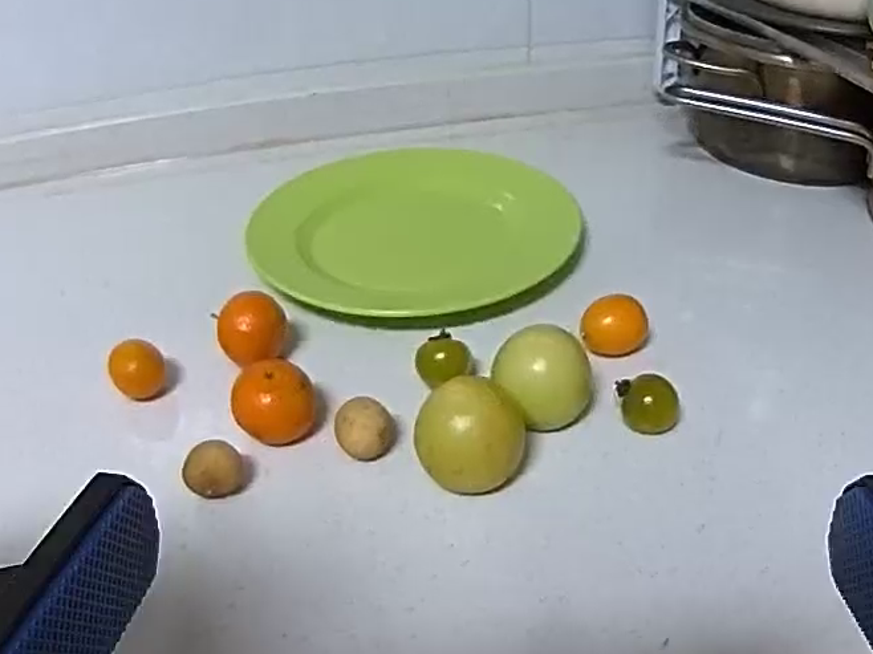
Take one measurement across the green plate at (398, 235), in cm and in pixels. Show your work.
True size ≈ 22.3 cm
Opposite edges: (246, 234), (580, 234)
Apparent size = 580 − 246 = 334 px
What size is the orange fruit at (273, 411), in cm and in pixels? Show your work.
True size ≈ 4.2 cm
Opposite edges: (273, 358), (273, 445)
Apparent size = 445 − 358 = 87 px
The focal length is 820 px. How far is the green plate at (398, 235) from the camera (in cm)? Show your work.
Depth = focal length × true size / apparent size = 820 × 22.3 / 334 = 54.7 cm
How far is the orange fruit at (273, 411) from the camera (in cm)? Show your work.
Depth = focal length × true size / apparent size = 820 × 4.2 / 87 = 39.6 cm
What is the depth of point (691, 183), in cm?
63.8
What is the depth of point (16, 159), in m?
0.640
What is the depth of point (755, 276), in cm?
51.7
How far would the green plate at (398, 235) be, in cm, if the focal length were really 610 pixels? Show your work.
Depth = focal length × true size / apparent size = 610 × 22.3 / 334 = 40.7 cm
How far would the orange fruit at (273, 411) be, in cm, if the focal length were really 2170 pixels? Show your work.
Depth = focal length × true size / apparent size = 2170 × 4.2 / 87 = 104.8 cm
